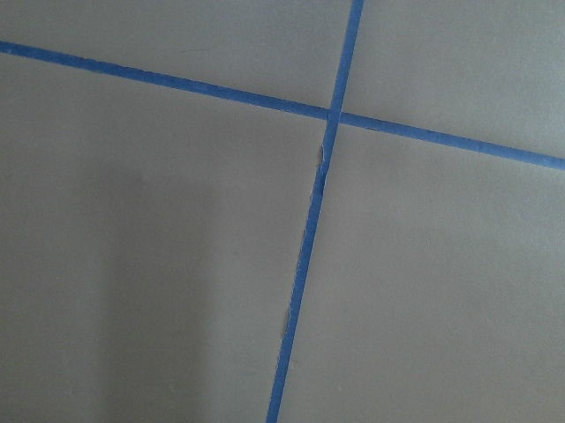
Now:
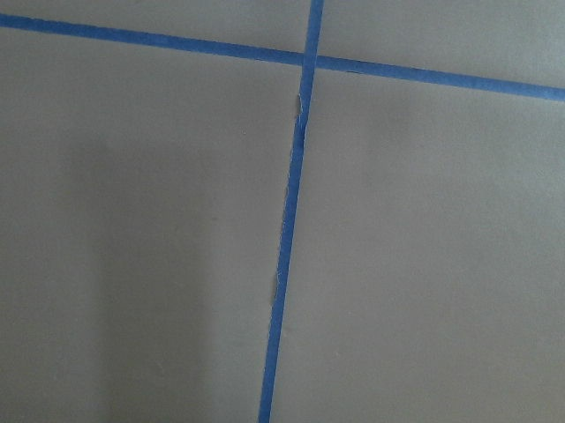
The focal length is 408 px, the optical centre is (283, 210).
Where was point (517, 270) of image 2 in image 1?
[511, 321]
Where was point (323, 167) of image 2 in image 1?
[339, 213]
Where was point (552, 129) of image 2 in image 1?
[549, 194]
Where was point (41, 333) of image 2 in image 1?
[61, 350]
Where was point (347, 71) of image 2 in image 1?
[367, 128]
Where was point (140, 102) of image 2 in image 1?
[177, 141]
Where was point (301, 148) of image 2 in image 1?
[320, 194]
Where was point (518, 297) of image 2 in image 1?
[511, 346]
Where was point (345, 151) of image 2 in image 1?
[360, 199]
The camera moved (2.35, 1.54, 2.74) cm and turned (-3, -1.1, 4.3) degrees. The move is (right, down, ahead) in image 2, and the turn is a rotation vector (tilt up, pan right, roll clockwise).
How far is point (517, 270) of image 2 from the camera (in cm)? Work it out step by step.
Same point in image 1: (511, 321)
Lens distortion: small
With the camera's turn undone = (511, 321) rotated by (3, 1.1, -4.3) degrees = (526, 282)
Parallax in y = 282 - 270 = 12 px
Pixels from centre = 282 - 210 = 72 px
Depth = (focal length * move down - pixels from centre * move ahead) / parallax = (408 * 1.54 - 72 * 2.74) / 12 = (628.32 - 197.28) / 12 = 431.04 / 12 = 35.9 cm
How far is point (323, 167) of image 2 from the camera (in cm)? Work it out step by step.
Same point in image 1: (339, 213)
Lens distortion: small
With the camera's turn undone = (339, 213) rotated by (3, 1.1, -4.3) degrees = (346, 187)
Parallax in x = 346 - 323 = 23 px
Pixels from centre = 346 - 283 = 63 px
Depth = (focal length * move right - pixels from centre * move ahead) / parallax = (408 * 2.35 - 63 * 2.74) / 23 = (958.8 - 172.62) / 23 = 786.18 / 23 = 34.2 cm
